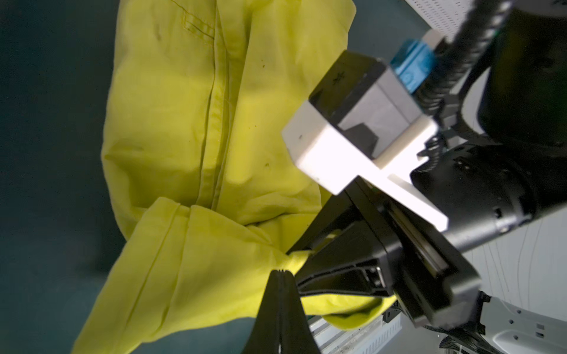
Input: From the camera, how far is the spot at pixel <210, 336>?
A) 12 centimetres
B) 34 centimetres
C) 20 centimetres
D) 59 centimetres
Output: C)
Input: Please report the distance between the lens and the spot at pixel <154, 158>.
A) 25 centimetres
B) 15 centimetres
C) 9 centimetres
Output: B)
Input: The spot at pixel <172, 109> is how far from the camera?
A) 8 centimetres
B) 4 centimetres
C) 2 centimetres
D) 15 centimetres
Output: D)
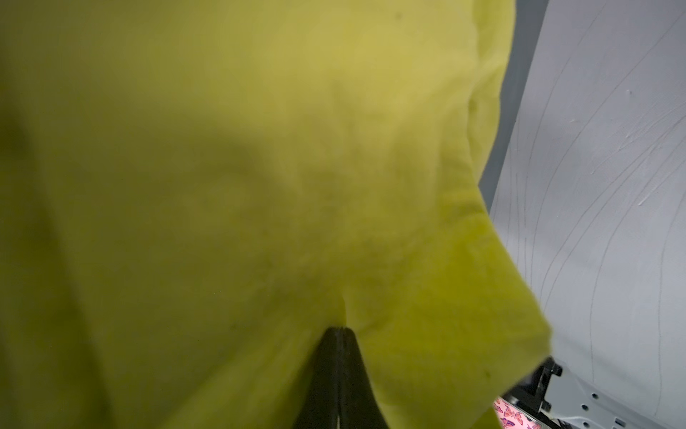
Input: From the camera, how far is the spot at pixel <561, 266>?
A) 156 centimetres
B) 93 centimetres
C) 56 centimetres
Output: C)
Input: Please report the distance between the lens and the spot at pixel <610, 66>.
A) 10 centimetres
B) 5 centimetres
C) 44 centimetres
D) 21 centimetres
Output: C)
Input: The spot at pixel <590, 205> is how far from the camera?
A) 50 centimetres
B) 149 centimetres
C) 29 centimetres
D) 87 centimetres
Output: A)
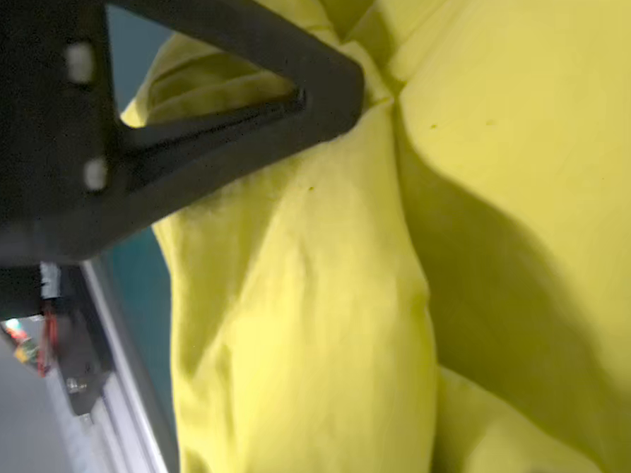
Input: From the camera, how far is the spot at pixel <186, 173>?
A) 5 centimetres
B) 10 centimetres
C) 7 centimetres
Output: B)
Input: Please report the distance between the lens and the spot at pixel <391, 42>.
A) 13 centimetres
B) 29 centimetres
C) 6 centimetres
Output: A)
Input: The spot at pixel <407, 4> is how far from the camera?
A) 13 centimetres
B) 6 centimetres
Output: A)
